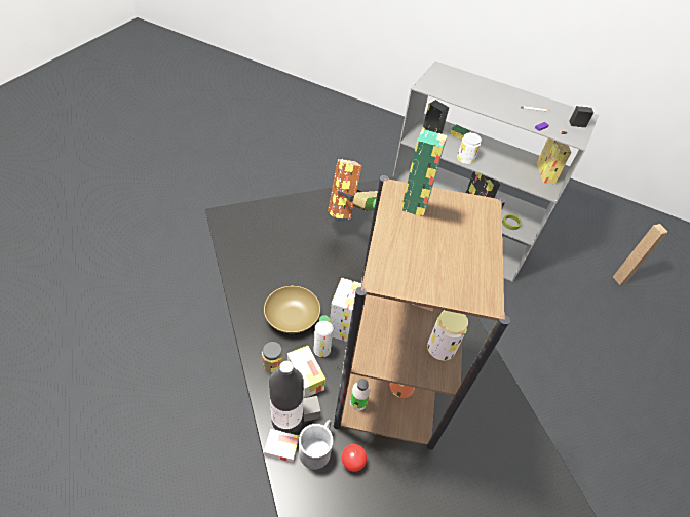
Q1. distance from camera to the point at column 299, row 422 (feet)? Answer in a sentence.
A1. It's about 4.6 ft away.

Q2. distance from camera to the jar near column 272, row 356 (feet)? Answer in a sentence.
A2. It's about 4.8 ft away.

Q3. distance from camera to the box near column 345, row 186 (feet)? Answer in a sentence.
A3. It's about 5.9 ft away.

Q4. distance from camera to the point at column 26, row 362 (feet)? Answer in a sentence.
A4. It's about 7.6 ft away.

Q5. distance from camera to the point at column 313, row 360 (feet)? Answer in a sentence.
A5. It's about 4.9 ft away.

